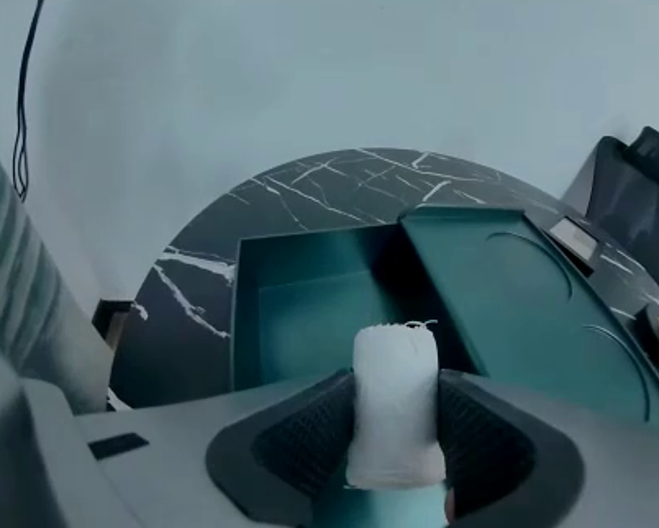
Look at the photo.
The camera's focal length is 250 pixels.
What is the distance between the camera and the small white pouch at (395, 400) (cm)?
9.6

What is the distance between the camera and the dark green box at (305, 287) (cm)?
20.7

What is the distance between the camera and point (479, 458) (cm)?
6.2

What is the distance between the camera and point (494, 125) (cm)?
51.7

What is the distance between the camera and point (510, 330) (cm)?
11.7

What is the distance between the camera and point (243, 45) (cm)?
40.6

